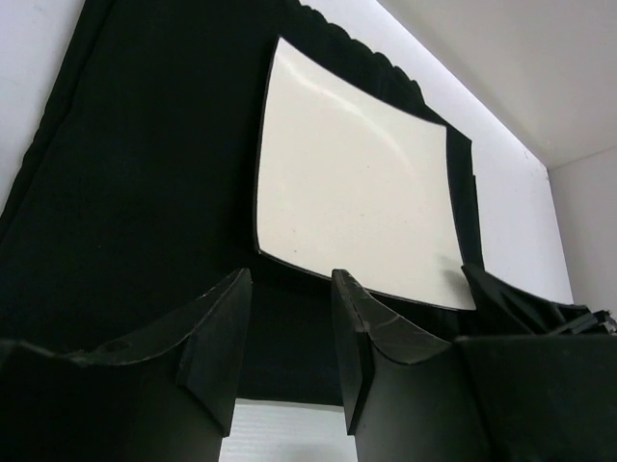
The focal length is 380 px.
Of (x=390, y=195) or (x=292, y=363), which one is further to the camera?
(x=390, y=195)

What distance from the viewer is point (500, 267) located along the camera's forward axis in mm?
524

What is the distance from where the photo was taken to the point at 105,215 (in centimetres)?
20.6

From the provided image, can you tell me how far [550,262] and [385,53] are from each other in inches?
18.78

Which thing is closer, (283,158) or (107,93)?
(107,93)

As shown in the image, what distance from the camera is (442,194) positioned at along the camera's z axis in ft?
1.293

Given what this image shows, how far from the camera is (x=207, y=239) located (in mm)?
242

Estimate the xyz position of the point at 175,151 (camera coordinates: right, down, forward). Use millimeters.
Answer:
(-88, -55, 245)

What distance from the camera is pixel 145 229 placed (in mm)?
218

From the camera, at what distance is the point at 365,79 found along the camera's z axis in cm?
41.0

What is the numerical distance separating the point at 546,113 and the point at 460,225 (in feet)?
1.301

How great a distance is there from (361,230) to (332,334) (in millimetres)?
85

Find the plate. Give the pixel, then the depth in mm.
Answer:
(357,192), 319 mm

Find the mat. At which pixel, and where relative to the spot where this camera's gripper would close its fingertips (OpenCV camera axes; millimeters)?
[145,173], offset (-95, -54, 77)

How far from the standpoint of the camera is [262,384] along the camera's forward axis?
0.783 ft

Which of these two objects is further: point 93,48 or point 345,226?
point 345,226

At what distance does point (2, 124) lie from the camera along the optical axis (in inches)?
7.51

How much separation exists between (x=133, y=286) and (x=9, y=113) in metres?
0.110

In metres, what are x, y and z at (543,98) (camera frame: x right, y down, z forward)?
(0.407, -0.242, 0.654)
